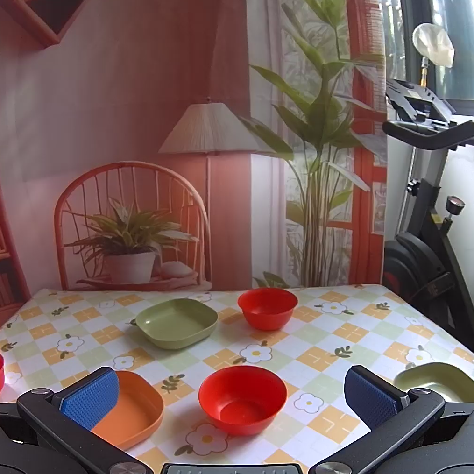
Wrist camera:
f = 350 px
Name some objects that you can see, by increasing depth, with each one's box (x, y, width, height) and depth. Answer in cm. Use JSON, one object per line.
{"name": "orange plate", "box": [92, 371, 72, 79], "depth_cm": 47.6}
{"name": "red bowl", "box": [198, 365, 89, 71], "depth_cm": 49.1}
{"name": "green plate", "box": [135, 298, 83, 52], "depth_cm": 69.7}
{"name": "red bowl", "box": [238, 288, 60, 43], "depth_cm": 72.7}

